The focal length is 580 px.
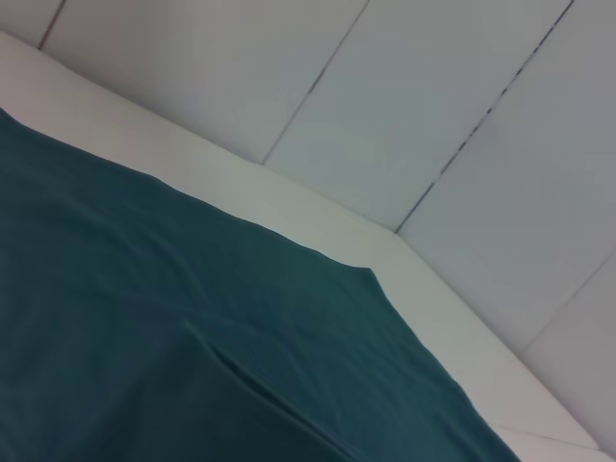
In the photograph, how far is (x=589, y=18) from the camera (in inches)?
42.20

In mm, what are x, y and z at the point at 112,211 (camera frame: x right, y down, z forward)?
(-166, -21, 516)

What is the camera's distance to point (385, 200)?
121.0 centimetres

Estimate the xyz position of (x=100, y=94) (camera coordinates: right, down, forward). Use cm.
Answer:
(-27.4, -19.2, 80.5)

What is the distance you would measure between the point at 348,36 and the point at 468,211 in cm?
41.5

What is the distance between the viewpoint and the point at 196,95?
93.1cm

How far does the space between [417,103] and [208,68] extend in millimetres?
411

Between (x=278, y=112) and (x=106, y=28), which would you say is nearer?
(x=106, y=28)

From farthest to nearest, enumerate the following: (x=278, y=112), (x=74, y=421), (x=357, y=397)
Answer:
(x=278, y=112), (x=357, y=397), (x=74, y=421)

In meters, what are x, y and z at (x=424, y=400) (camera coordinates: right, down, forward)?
(0.121, 0.163, 0.581)

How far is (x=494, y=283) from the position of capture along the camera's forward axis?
106.2 centimetres

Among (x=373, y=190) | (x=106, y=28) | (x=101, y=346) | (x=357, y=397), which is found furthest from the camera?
(x=373, y=190)

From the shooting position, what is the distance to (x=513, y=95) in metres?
1.153

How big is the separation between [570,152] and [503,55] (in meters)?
0.240

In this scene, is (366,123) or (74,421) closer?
(74,421)

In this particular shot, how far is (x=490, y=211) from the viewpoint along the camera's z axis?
1.114 meters

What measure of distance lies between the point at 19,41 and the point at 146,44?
16.8cm

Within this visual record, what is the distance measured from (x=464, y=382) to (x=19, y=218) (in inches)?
20.67

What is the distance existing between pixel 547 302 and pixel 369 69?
497 millimetres

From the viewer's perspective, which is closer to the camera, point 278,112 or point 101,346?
point 101,346

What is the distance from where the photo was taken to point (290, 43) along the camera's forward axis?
0.948 m

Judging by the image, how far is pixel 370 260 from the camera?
3.050 ft

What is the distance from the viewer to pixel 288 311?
56.4 cm
